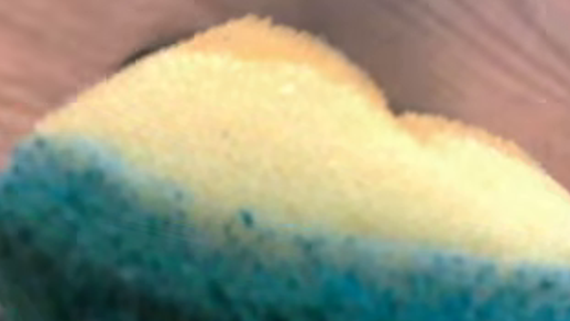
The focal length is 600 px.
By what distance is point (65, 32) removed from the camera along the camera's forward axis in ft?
0.986

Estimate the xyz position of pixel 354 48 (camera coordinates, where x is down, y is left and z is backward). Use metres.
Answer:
(-0.061, -0.038, -0.329)

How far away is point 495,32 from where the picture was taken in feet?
1.144

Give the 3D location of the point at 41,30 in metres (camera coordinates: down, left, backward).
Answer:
(-0.063, 0.118, -0.299)

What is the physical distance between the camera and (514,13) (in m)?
0.353

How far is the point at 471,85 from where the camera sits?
1.115 ft

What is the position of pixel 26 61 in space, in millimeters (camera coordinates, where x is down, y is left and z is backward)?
(-47, 123, -294)

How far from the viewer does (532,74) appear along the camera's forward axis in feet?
1.145

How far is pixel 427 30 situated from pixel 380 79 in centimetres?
4.3

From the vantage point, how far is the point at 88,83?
298 mm

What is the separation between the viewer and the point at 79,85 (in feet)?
0.975

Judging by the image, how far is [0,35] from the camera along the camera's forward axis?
0.294 metres

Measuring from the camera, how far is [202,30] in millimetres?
315

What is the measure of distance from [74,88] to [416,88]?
17.9cm

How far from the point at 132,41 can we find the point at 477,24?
0.635ft
